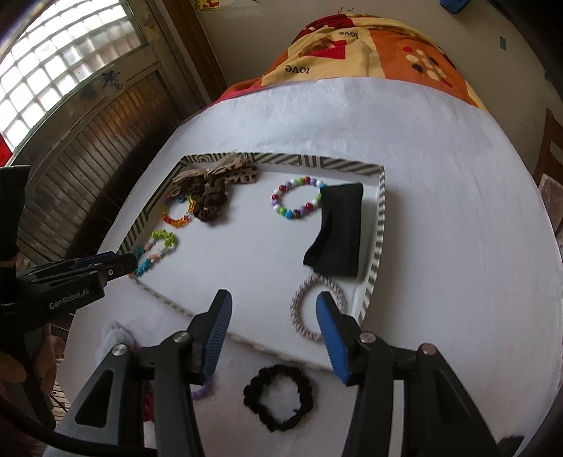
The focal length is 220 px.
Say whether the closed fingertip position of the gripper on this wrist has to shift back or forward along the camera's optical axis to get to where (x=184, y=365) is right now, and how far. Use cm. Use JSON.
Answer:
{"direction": "back", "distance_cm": 6.7}

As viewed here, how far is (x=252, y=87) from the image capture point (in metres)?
0.384

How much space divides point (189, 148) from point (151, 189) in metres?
0.122

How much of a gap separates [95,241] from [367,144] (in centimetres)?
62.7

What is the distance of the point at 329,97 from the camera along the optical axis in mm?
314

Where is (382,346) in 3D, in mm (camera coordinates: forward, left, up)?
(68, -43, -41)

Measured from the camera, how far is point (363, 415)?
41 mm

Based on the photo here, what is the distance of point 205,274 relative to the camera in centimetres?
24.9

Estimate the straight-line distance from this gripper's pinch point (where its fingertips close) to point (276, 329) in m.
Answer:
0.084

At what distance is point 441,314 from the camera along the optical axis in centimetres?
15.8

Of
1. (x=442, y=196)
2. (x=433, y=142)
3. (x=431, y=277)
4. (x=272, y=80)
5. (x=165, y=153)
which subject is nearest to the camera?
(x=431, y=277)

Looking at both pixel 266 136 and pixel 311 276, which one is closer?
pixel 311 276

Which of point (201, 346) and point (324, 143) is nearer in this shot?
point (201, 346)

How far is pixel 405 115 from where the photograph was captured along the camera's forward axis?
0.267 m

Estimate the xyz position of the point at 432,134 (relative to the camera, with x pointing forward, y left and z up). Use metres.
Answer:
(0.251, -0.268, 0.176)

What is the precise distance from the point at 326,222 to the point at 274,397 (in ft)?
0.596

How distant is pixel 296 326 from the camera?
0.612 ft

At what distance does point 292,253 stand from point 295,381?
5.23 inches

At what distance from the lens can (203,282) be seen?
24.3 cm

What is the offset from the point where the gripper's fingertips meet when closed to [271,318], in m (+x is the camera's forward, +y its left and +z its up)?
(0.074, 0.001, -0.041)

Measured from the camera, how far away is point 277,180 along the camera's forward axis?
0.973 ft

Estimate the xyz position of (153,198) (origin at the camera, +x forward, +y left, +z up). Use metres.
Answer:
(0.311, 0.193, 0.069)

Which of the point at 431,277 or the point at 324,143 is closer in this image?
the point at 431,277

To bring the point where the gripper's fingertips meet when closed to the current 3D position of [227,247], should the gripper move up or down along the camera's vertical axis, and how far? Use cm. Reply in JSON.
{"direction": "up", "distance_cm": 2.8}

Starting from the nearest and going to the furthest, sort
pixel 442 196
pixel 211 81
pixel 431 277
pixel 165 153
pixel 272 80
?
1. pixel 431 277
2. pixel 442 196
3. pixel 272 80
4. pixel 165 153
5. pixel 211 81

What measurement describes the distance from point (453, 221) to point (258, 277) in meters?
0.253

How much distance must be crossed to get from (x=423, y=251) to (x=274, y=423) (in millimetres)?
230
